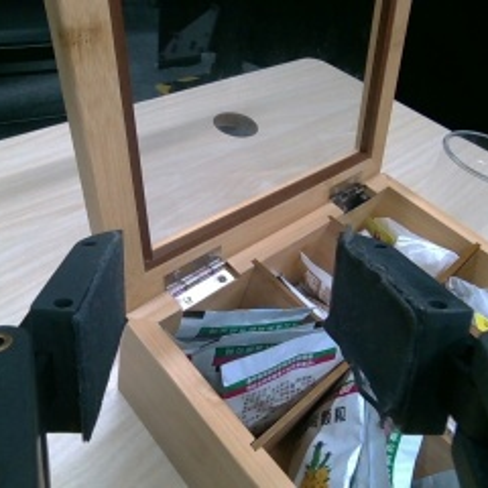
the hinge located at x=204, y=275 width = 1.9 centimetres.
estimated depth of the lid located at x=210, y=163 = 21.9 centimetres.
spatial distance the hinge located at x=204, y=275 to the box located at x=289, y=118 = 10.0 centimetres.
